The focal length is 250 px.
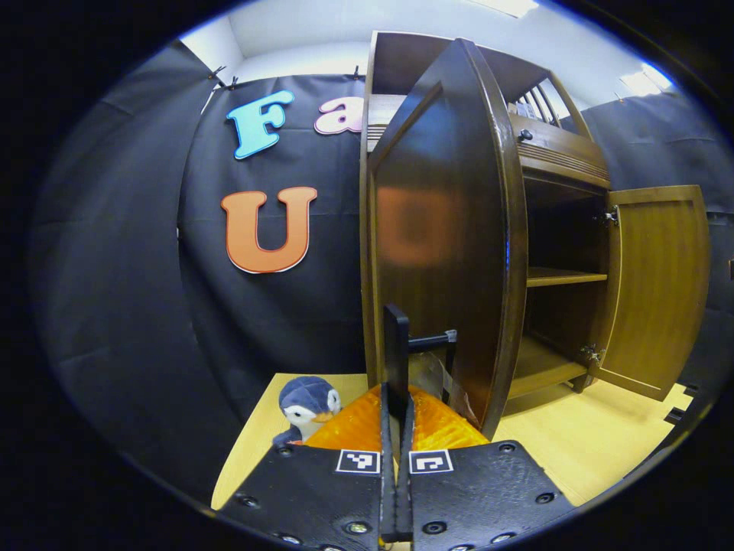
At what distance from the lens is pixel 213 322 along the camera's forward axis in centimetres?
69.5

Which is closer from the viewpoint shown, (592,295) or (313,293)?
(592,295)

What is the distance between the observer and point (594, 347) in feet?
1.21

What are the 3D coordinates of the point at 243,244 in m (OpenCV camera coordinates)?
(-0.388, -0.109, 0.692)

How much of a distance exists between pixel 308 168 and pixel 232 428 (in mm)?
1063

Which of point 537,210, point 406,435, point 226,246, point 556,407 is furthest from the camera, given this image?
point 226,246

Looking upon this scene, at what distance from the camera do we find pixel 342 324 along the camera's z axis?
2.473 ft

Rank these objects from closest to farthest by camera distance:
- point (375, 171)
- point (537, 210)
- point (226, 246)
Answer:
1. point (375, 171)
2. point (537, 210)
3. point (226, 246)

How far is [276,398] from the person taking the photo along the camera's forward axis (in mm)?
549

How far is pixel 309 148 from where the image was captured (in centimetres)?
70.3

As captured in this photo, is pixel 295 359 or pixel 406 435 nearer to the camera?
pixel 406 435

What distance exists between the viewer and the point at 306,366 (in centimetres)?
75.6

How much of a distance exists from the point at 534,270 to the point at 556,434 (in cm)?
44.3

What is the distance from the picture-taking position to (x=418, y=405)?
0.11 m

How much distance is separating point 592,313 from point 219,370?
3.767 feet

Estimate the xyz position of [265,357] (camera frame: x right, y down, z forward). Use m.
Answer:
(-0.351, 0.309, 0.738)

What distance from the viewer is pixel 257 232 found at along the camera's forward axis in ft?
2.30

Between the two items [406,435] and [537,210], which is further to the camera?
[537,210]

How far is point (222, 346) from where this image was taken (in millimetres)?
708

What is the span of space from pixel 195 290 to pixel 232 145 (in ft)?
1.88

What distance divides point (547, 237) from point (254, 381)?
3.645ft

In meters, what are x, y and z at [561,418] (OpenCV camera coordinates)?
(0.419, 0.368, 0.323)

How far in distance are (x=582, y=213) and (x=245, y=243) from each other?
0.95m
